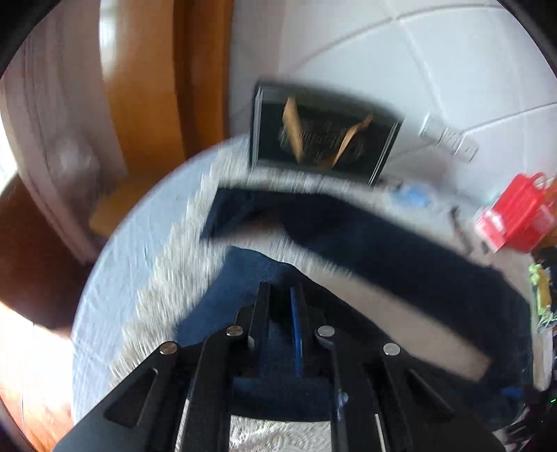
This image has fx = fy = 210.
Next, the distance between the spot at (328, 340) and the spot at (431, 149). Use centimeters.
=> 67.5 cm
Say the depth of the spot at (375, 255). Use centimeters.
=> 29.2 cm
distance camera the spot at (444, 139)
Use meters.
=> 0.446 m
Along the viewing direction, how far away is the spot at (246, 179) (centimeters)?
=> 39.0 cm
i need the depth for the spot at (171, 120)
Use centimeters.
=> 49.5 cm
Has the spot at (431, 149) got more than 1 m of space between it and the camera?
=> no
